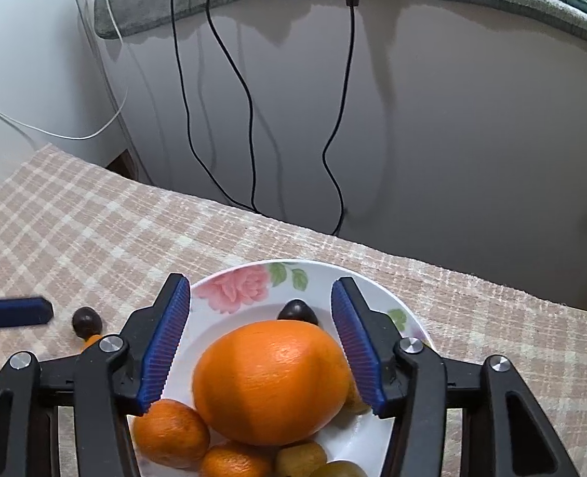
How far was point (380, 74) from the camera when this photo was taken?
297 mm

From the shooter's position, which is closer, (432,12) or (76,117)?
(432,12)

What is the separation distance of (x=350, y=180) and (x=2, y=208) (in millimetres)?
487

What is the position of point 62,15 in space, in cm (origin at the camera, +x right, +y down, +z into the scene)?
(-36.6, -35.1, 31.7)

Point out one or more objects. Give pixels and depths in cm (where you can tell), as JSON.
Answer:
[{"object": "dark fruit", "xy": [85, 319], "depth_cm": 19.1}, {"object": "dark plum", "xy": [297, 311], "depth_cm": 17.8}, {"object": "floral plate", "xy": [364, 283]}]

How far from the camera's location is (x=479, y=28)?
0.698ft

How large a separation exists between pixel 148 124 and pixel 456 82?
0.497 m

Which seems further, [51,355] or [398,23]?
[398,23]

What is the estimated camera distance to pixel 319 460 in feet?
0.427

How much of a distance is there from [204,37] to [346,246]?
31.1 cm

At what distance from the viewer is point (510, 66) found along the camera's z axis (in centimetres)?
22.5

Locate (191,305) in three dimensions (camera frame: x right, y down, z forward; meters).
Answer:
(-0.062, 0.042, 0.187)

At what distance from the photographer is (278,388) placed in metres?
0.121

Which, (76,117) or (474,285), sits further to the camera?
(76,117)

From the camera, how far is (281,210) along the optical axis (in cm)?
53.3

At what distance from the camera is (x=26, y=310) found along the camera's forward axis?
123mm

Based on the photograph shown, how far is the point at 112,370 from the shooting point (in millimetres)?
67

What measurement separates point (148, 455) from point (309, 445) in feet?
0.258
